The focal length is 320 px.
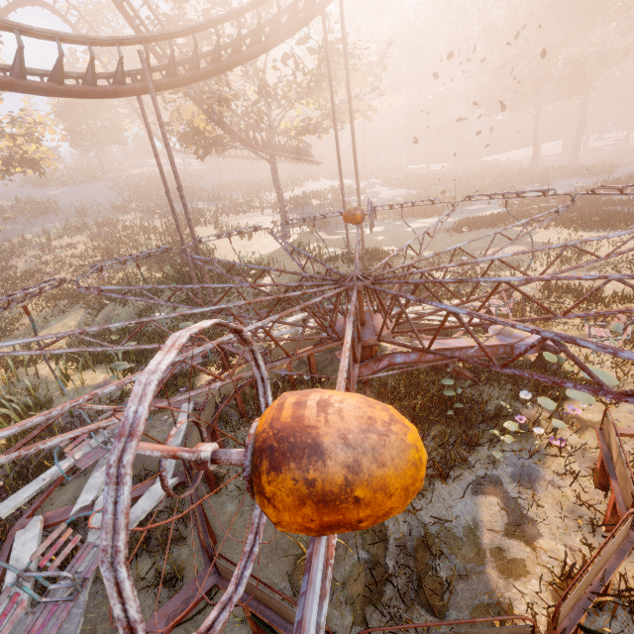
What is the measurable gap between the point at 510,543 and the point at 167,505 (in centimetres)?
599

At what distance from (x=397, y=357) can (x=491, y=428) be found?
2.39 m

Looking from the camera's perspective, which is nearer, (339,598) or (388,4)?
(339,598)

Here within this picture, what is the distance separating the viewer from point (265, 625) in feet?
11.5

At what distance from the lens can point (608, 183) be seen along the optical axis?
29.8 m

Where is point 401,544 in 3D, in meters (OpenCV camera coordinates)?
(1.22, 3.27, 4.56)

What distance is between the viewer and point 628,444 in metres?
5.43

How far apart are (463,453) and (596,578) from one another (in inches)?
98.1

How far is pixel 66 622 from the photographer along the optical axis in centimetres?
355

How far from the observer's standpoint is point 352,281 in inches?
191

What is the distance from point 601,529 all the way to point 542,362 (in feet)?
13.1

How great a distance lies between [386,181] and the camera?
4634cm

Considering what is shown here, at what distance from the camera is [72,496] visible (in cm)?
631

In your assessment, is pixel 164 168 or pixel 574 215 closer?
pixel 574 215

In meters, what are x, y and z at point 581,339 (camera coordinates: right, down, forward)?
(1.76, 0.15, 2.11)

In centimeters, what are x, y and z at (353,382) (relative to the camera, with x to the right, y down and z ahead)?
(32, 58, 281)

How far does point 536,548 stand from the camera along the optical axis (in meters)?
4.21

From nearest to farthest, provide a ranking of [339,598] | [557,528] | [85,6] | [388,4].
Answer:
[339,598]
[557,528]
[388,4]
[85,6]

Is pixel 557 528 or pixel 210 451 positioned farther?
pixel 557 528

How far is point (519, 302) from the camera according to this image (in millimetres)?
11211

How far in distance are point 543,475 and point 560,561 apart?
1468 millimetres

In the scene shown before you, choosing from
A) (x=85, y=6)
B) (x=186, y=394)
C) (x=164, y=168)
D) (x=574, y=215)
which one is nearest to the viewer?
(x=186, y=394)

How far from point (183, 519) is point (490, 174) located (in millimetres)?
53136
